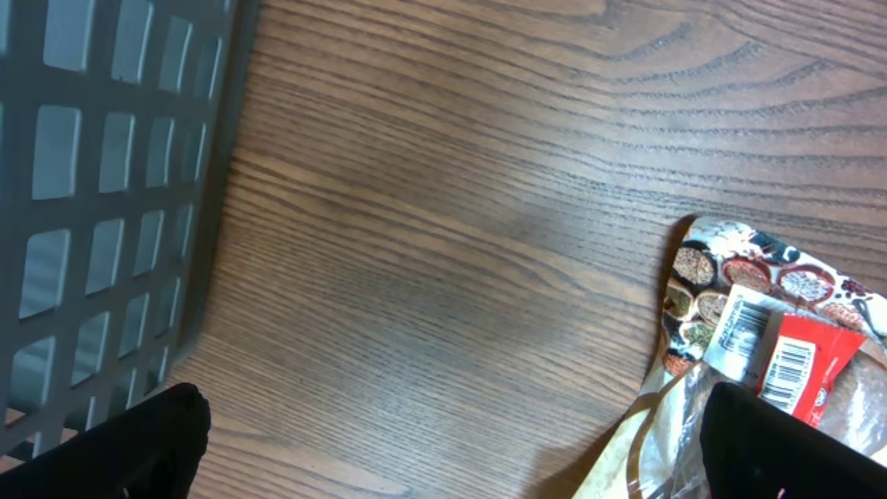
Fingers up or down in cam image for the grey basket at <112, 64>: up
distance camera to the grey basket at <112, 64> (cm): 13.6
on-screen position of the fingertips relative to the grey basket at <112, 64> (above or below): below
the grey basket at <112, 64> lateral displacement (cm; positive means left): 10.1
